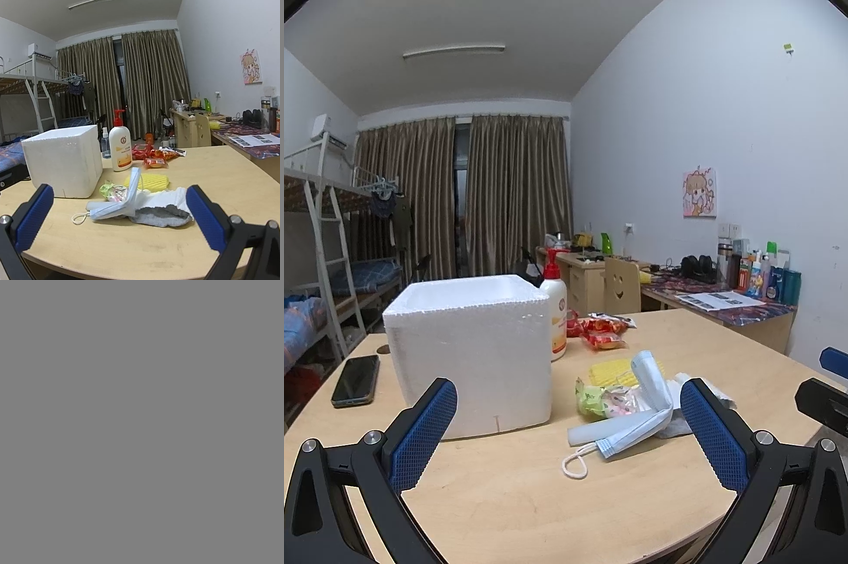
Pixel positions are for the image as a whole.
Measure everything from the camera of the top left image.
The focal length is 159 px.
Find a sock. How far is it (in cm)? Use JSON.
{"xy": [167, 211], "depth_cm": 27.9}
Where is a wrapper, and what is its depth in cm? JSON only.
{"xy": [107, 188], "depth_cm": 34.2}
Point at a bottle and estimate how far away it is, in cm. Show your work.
Location: (119, 148)
Edge pixels: (116, 109), (123, 170)
Span in pixels = √((123 − 116)² + (170 − 109)²) = 61 px
True span ≈ 20.0 cm
Distance = focal length × true span / span in pixels = 159 × 20.0 / 61 = 52.1 cm
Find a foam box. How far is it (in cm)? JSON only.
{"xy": [63, 161], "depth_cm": 35.7}
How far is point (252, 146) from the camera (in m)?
0.55
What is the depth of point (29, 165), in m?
0.37
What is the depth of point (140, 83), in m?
3.62
